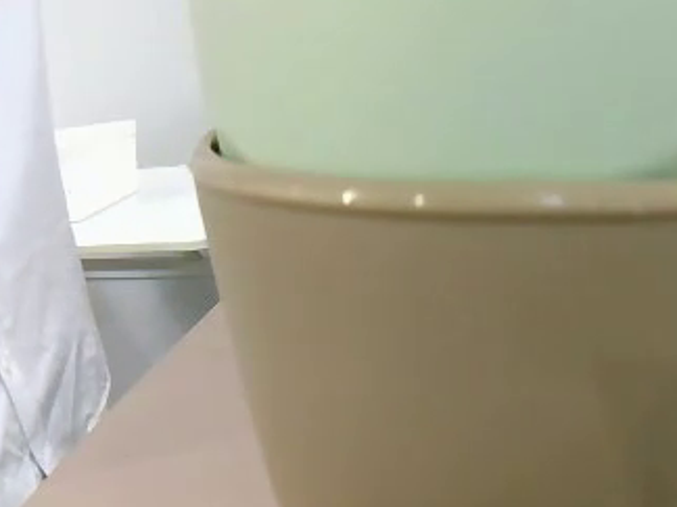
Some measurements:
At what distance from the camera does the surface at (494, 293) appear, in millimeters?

Approximately 56 millimeters

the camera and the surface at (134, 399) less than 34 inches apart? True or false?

True

